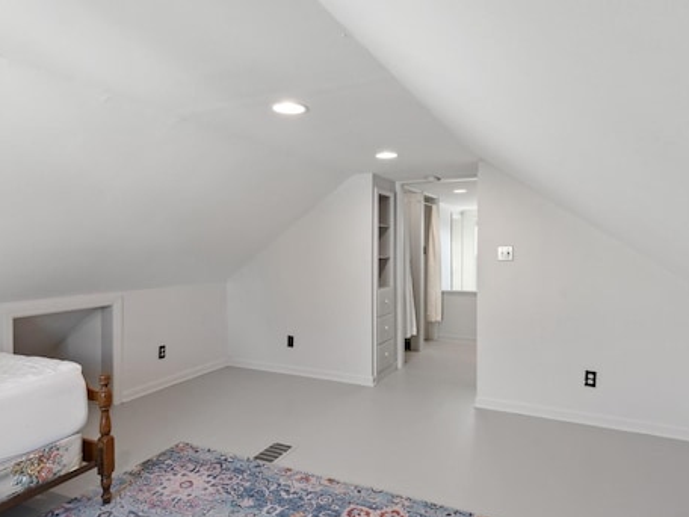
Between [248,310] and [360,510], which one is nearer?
[360,510]

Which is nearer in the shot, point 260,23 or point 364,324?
point 260,23

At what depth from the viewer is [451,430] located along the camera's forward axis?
11.2 ft

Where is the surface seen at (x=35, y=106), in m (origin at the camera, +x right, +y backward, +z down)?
(-1.27, -2.06, -0.62)

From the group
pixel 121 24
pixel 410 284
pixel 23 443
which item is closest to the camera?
pixel 121 24

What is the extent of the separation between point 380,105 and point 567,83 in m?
1.71

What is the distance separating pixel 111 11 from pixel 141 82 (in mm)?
598

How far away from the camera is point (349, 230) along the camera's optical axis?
15.0ft

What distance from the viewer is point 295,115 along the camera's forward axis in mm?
2619

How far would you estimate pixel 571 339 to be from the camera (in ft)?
11.7

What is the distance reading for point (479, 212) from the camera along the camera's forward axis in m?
3.87

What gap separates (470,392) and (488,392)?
1.55 feet

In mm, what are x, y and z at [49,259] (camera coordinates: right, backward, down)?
(-1833, -3085, 7)

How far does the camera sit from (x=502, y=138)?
2036 mm

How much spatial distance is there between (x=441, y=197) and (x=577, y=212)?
3.43m

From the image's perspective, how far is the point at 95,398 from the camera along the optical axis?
8.17 feet

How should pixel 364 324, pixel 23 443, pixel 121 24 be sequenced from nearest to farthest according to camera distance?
pixel 121 24 → pixel 23 443 → pixel 364 324

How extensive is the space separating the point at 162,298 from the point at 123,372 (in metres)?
0.71

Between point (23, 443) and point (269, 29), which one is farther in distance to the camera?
point (23, 443)

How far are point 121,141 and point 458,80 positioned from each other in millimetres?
1832

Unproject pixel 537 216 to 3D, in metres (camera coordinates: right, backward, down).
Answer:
(1.40, -3.68, -0.30)

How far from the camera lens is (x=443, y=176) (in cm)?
456

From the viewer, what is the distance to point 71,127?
226cm
